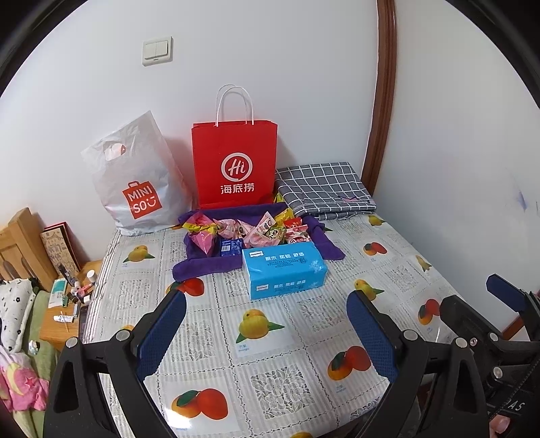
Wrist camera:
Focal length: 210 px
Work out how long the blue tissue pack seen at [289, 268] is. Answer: 6.1 inches
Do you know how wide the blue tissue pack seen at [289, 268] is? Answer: 3.9 inches
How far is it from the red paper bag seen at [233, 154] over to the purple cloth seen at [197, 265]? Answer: 11.8 inches
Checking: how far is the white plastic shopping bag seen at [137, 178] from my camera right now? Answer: 16.8 inches
